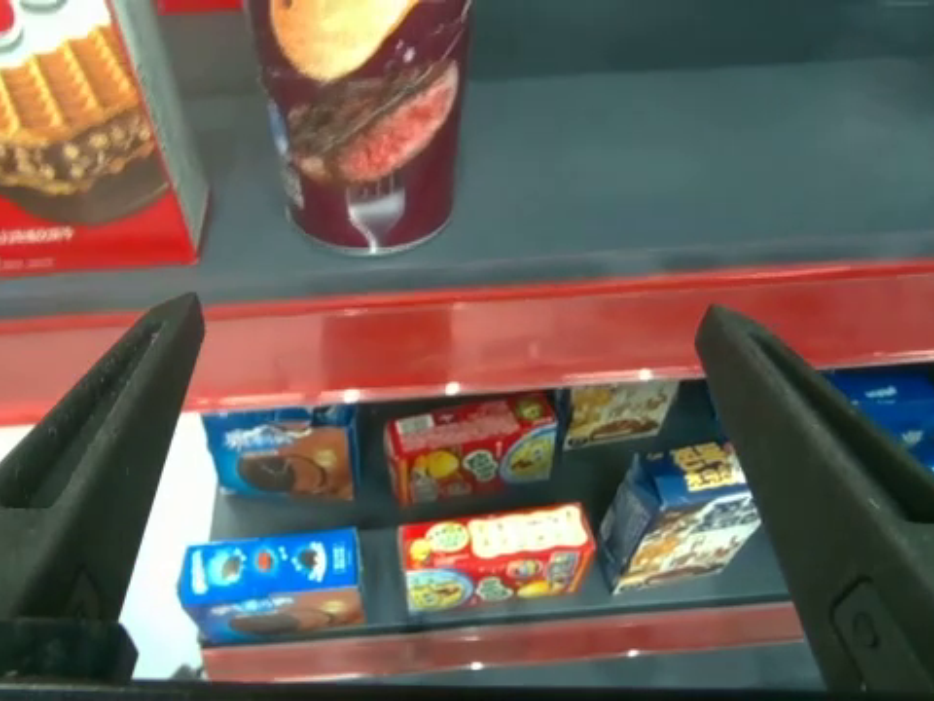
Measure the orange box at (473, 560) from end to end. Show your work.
True size ~ 13.8 cm
Opposite edges: (404, 570), (593, 545)
Apparent size = sqrt((593 - 404)**2 + (570 - 545)**2) = 191 px
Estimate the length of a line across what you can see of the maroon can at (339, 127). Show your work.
True size ~ 5.8 cm
Opposite edges: (273, 127), (458, 127)
Apparent size = 458 - 273 = 185 px
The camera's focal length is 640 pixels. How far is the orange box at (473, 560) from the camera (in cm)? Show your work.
Depth = focal length * true size / apparent size = 640 * 13.8 / 191 = 46.2 cm
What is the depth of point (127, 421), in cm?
9.4
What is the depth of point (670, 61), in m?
0.30
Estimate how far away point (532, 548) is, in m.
0.46
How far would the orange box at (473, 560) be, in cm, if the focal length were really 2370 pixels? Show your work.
Depth = focal length * true size / apparent size = 2370 * 13.8 / 191 = 171.2 cm
